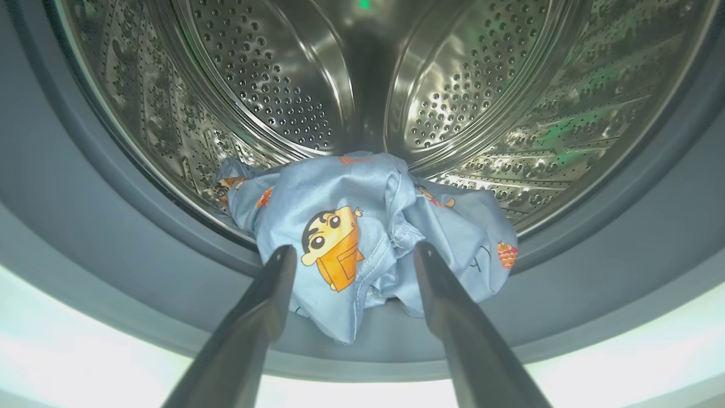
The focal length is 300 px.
- Could you figure out which of the surface at (579, 272) and the surface at (676, 282) is farther away?
(1) the surface at (676, 282)
(2) the surface at (579, 272)
- (2) the surface at (579, 272)
- Where along the depth axis is the surface at (92, 296), counting from the camera?
(1) 1.006 m
(2) 0.105 m
(3) 0.473 m
(4) 0.222 m
- (2) 0.105 m
- Please report the distance between the lens and the surface at (308, 12).
(1) 0.298 m
(2) 0.439 m
- (1) 0.298 m
- Need to know the nearer one: the surface at (541, 250) or the surface at (580, 299).
(1) the surface at (580, 299)
(2) the surface at (541, 250)
- (1) the surface at (580, 299)
- Along the viewing direction, how far away is the surface at (603, 332)?
(1) 0.087 m
(2) 0.132 m
- (2) 0.132 m
- I'd like to know the distance between the surface at (541, 250) and the surface at (579, 272).
(1) 0.053 m
(2) 0.026 m
- (2) 0.026 m
- how far the surface at (580, 299) from the surface at (308, 12)
(1) 0.334 m
(2) 0.555 m
- (1) 0.334 m
- what's the real distance the surface at (92, 296) to the surface at (676, 282)
(1) 0.490 m
(2) 0.227 m
(3) 1.057 m
(4) 2.279 m
- (2) 0.227 m
